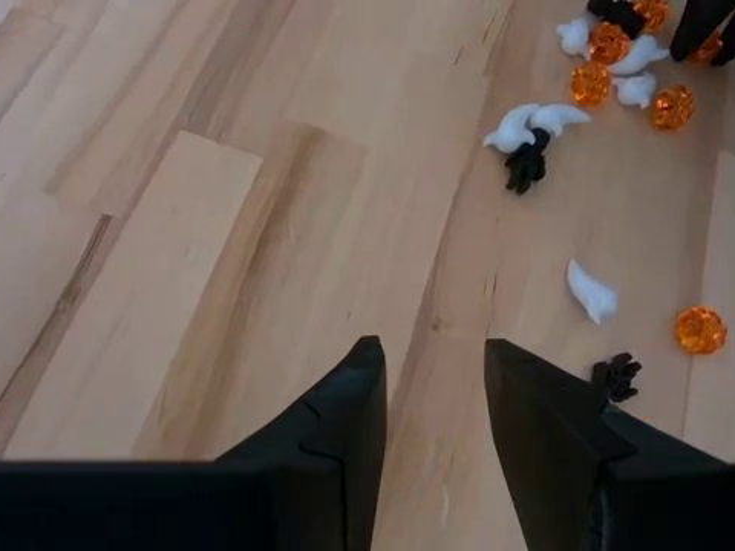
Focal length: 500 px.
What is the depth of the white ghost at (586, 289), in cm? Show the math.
Actual size ≈ 2.9 cm
Edges: (568, 271), (612, 314)
Size in pixels = √((612 − 568)² + (314 − 271)²) = 62 px
Depth = focal length × actual size ÷ size in pixels = 500 × 2.9 ÷ 62 = 23.4 cm
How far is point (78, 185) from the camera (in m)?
0.219
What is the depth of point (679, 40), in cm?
28.4
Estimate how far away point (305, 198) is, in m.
0.234
